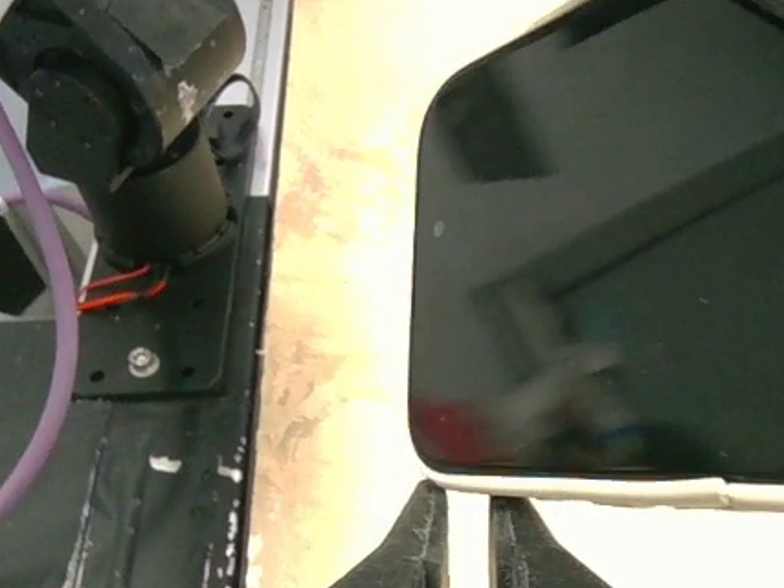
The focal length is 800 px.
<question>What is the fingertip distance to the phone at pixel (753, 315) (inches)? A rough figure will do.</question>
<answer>3</answer>
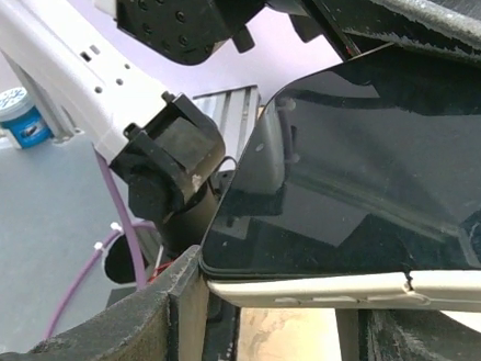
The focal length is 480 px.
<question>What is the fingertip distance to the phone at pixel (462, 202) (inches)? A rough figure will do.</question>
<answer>3</answer>
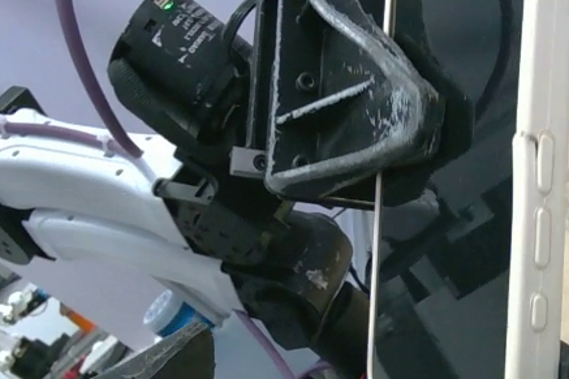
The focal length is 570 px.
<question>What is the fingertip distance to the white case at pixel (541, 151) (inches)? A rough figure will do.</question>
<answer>3</answer>
